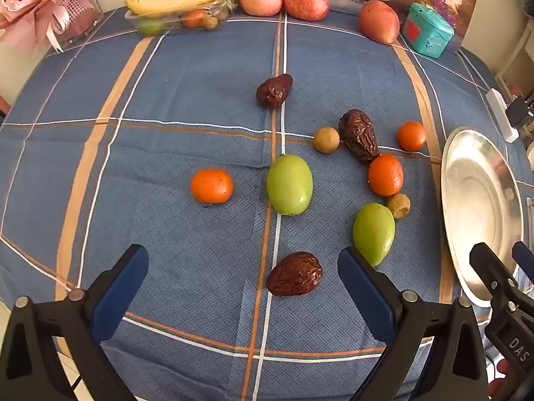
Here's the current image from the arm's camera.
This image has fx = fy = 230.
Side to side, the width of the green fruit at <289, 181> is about 0.04 m.
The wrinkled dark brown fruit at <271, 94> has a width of 0.03 m.
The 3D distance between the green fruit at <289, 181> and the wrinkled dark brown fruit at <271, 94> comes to 0.10 m.
